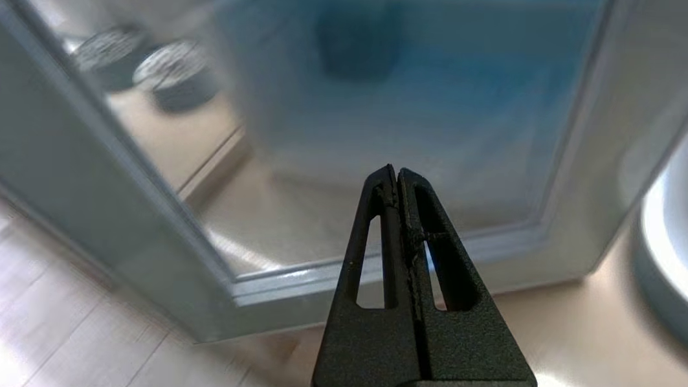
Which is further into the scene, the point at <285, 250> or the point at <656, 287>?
point at <285, 250>
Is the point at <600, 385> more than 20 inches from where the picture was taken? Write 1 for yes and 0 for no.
0
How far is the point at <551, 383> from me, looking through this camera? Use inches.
13.8
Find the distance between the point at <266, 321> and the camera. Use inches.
14.2
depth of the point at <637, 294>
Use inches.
15.0
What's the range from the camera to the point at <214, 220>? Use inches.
21.2
